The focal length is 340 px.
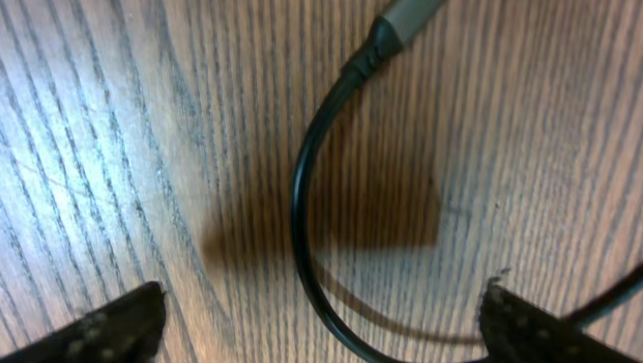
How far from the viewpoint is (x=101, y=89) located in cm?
9.4

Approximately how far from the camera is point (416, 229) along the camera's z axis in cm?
11.5

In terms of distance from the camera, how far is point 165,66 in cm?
9.3

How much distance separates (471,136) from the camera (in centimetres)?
10.6

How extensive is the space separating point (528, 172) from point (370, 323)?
0.255 feet

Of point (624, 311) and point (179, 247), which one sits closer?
point (179, 247)

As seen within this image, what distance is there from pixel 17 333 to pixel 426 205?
0.147 meters

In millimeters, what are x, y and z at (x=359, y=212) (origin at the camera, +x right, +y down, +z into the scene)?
(13, 10, 111)

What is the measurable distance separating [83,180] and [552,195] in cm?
15.3

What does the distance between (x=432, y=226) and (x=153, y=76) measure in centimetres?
9.8

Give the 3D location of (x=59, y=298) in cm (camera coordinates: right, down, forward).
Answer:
(-8.9, 3.9, 11.3)

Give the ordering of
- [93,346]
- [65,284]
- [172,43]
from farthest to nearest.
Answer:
[65,284] → [172,43] → [93,346]

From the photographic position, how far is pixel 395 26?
9.0 centimetres

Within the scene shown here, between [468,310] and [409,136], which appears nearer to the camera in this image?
[409,136]

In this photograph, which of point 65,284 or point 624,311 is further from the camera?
point 624,311

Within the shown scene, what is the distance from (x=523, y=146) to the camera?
109mm

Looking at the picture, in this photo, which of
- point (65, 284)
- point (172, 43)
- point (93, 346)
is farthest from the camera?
point (65, 284)

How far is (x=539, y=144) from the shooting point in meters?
0.109

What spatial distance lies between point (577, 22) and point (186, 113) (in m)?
0.118

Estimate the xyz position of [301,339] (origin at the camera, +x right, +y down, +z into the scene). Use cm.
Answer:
(-0.7, 6.0, 12.7)

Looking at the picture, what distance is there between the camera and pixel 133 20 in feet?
0.292

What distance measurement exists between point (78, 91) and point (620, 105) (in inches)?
6.52

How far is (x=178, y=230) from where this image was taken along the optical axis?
0.357ft
